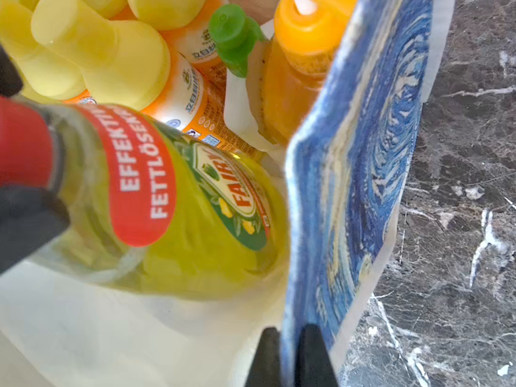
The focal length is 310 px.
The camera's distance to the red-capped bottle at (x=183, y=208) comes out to 99mm.
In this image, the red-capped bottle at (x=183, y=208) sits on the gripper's left.
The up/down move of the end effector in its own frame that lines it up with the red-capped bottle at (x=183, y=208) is 32mm up.
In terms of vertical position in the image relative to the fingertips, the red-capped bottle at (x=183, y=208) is further up.
